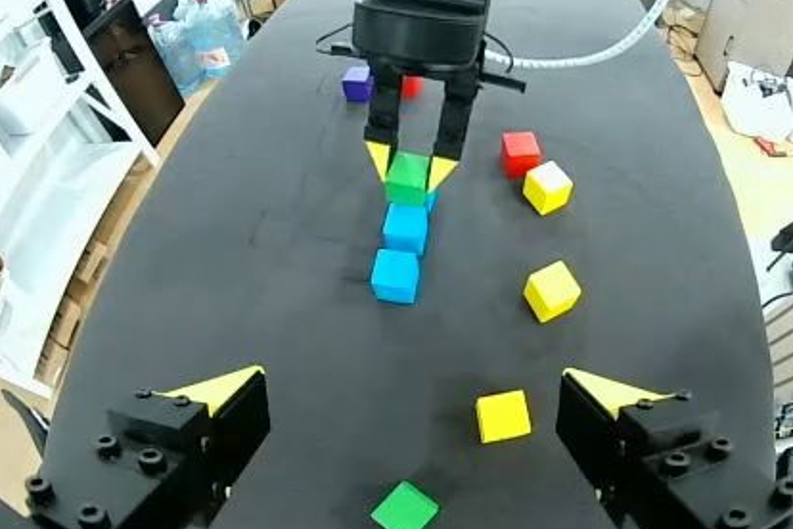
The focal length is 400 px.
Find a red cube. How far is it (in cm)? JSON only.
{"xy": [521, 156], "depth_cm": 35.7}
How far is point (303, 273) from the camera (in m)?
0.343
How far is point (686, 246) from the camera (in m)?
0.316
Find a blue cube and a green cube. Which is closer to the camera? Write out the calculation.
Blue cube: at (395, 275), depth ≈ 30.4 cm
Green cube: at (407, 506), depth ≈ 21.0 cm
Comparison: 21.0 < 30.4
Closer to the camera: green cube
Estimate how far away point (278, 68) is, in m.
0.536
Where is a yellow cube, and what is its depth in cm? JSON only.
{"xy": [500, 411], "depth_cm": 23.8}
